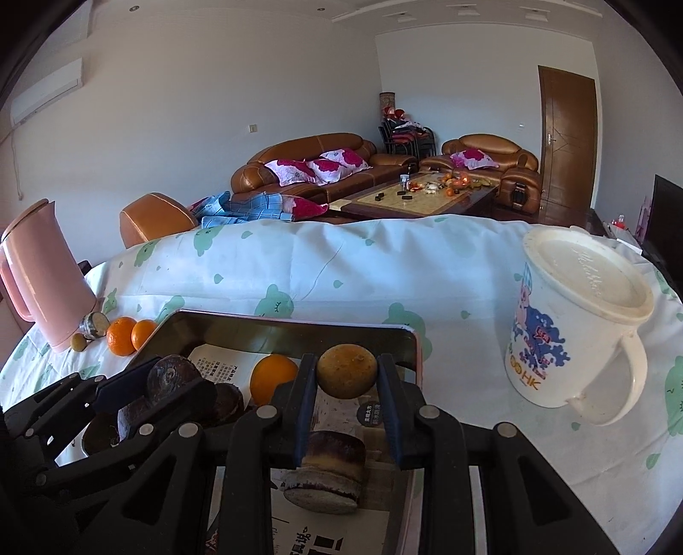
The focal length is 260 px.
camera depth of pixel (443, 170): 2.80 meters
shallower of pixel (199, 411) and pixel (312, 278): Pixel (199, 411)
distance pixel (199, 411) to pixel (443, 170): 3.38 meters
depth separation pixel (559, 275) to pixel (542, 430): 0.02 meters
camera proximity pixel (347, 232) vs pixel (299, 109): Pixel (347, 232)
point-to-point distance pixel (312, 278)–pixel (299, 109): 3.32 meters
